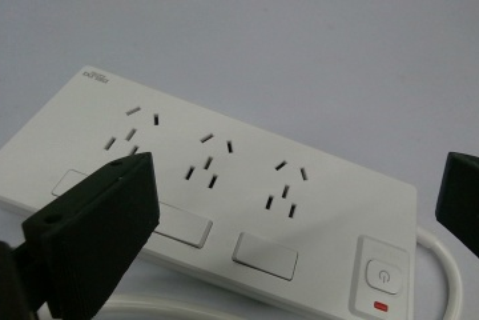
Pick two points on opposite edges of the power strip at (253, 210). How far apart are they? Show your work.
Real size ≈ 21.0 cm
Edge pixels: (23, 128), (412, 268)
Size in pixels = √((412 − 23)² + (268 − 128)²) = 413 px
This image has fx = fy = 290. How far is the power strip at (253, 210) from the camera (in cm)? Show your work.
Depth = focal length × real size ÷ size in pixels = 290 × 21.0 ÷ 413 = 14.7 cm
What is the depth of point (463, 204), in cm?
8.5
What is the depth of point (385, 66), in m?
0.26
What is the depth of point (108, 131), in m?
0.15
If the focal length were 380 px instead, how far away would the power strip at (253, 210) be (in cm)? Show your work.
Depth = focal length × real size ÷ size in pixels = 380 × 21.0 ÷ 413 = 19.3 cm
